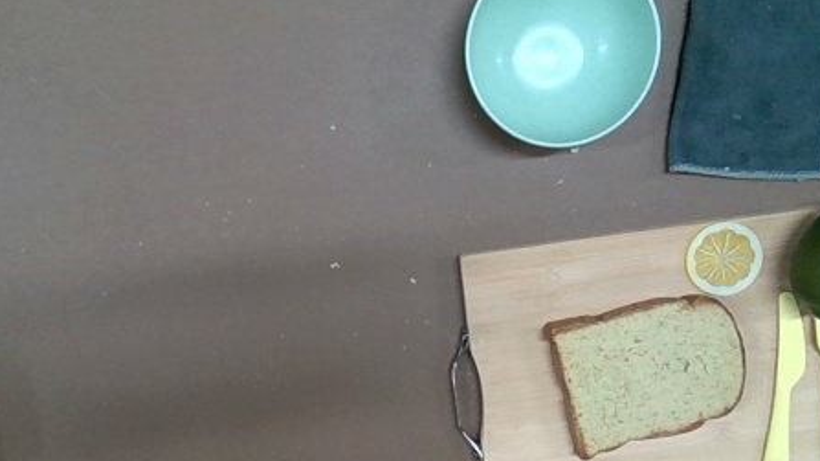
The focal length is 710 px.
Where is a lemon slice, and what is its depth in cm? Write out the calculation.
Pixel: (723, 263)
Edges: (687, 258), (762, 258)
Size in pixels = 762 - 687 = 75 px
Actual size ≈ 5.9 cm
Depth = focal length * actual size / size in pixels = 710 * 5.9 / 75 = 55.9 cm
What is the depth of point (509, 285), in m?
0.569
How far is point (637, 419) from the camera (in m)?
0.570
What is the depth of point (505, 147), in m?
0.555
